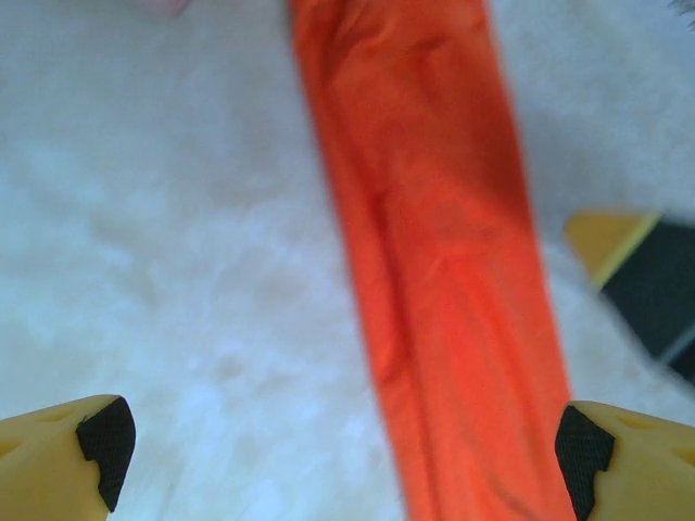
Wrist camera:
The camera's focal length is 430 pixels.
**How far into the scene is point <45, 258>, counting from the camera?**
0.198 metres

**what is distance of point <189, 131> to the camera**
0.232 metres

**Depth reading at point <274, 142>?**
0.253 metres

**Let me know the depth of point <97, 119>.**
0.213 metres

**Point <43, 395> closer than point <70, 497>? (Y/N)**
N

